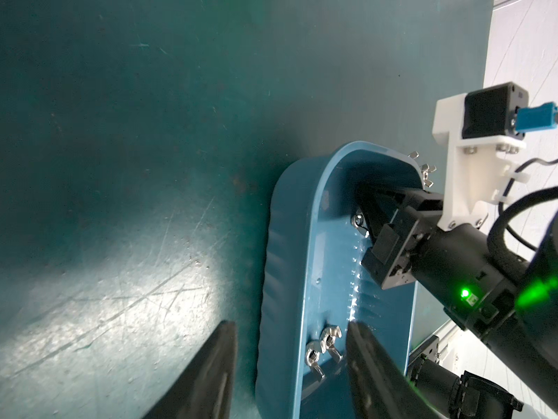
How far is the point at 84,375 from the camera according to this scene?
0.135 meters

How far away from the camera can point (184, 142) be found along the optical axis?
0.150m

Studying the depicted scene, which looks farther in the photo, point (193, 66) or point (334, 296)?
point (334, 296)

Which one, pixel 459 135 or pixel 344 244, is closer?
pixel 459 135

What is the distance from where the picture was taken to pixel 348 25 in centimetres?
22.4

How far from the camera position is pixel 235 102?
166mm

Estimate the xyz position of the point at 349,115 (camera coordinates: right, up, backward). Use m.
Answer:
(0.076, 0.093, -0.241)

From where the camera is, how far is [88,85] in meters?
0.121

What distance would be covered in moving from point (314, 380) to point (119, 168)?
0.245 m

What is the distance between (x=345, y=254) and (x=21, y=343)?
238mm

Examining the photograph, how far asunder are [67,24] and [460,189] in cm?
24.0

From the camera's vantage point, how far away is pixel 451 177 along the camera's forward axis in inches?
6.05

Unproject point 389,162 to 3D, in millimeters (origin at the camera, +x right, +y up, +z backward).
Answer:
(96, 38, -195)

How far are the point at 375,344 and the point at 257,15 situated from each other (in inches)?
7.94

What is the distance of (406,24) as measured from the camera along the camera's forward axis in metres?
0.288

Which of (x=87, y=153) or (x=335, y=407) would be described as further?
(x=335, y=407)

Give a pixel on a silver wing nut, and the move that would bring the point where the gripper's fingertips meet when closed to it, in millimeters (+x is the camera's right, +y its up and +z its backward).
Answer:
(359, 221), offset (84, 36, -161)

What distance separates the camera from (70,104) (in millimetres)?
118
